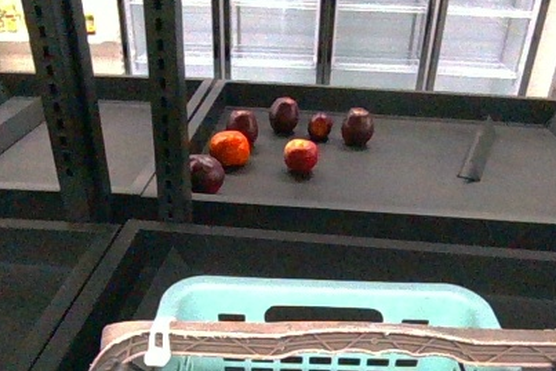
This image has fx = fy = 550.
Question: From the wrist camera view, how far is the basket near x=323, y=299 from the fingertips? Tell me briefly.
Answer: About 39.2 centimeters from the basket near x=323, y=299.

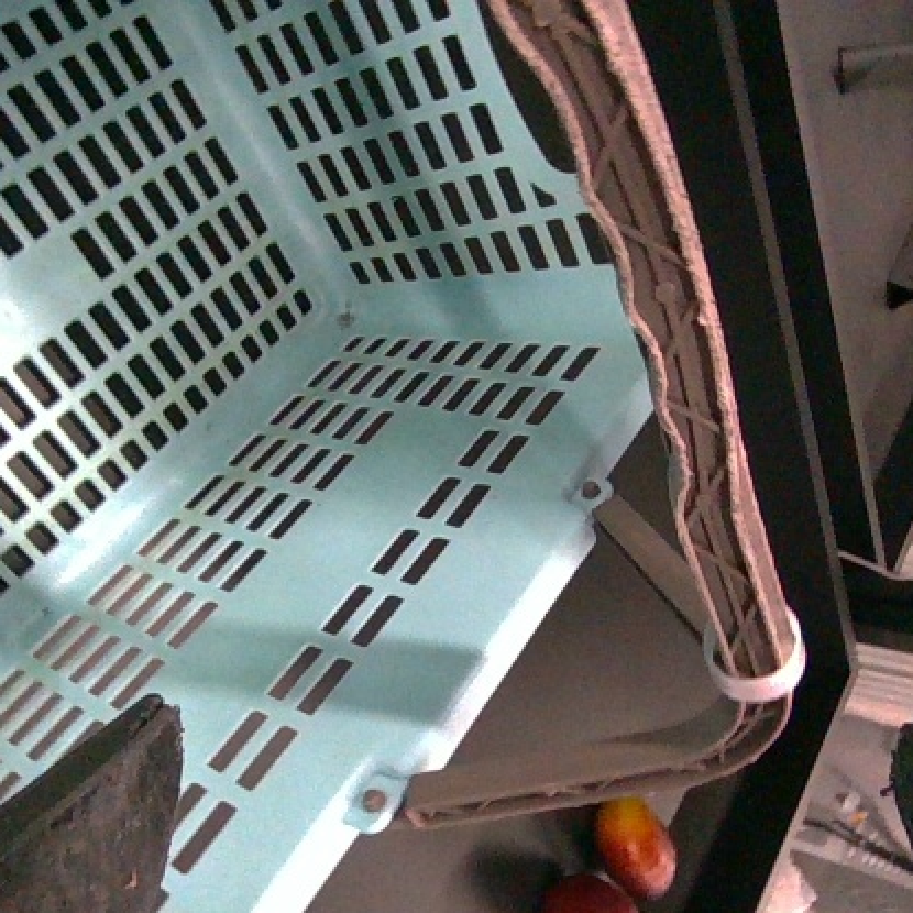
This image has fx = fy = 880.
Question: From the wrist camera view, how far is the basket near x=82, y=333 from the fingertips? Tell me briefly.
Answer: About 33.6 centimeters from the basket near x=82, y=333.

